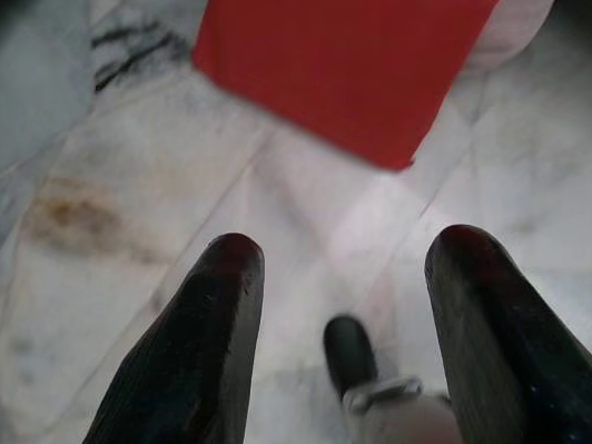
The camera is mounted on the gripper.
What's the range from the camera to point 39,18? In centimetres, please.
82.5 cm.
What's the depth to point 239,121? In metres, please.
Approximately 0.729 m.
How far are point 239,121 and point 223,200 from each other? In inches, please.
5.2 in
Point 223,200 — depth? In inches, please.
Close to 28.1 in.
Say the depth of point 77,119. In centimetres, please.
About 76.5 cm from the camera.
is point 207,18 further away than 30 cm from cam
Yes.
